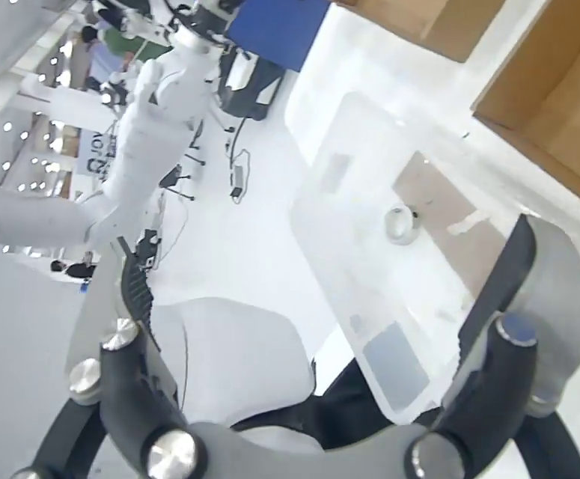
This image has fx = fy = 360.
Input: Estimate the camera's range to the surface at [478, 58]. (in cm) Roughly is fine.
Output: 37
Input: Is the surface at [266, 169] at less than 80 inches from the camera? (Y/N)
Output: N.
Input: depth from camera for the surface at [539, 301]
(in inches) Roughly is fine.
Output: 3
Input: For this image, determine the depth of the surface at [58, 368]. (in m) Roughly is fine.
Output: 0.36
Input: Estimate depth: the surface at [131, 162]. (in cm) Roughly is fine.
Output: 60
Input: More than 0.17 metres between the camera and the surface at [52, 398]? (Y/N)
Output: Y.
